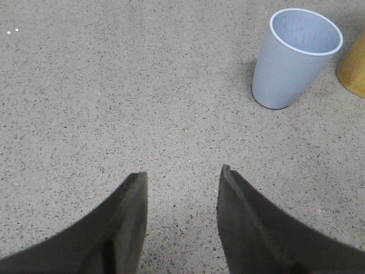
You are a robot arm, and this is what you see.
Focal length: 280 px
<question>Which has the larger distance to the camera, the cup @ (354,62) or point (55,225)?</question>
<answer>the cup @ (354,62)</answer>
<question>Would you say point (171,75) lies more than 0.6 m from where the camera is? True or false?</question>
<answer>false</answer>
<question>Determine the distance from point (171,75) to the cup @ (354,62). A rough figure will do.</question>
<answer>around 0.25 m</answer>
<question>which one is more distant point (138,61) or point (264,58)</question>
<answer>point (138,61)</answer>
